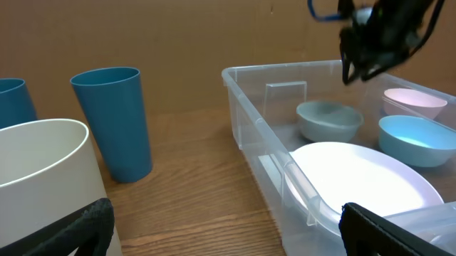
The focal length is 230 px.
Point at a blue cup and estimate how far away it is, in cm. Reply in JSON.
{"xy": [107, 87], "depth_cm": 29.0}
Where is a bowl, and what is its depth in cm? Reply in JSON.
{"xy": [418, 141], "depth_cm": 35.0}
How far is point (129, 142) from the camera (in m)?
0.34
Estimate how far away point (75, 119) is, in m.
0.56
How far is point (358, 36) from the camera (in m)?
0.33
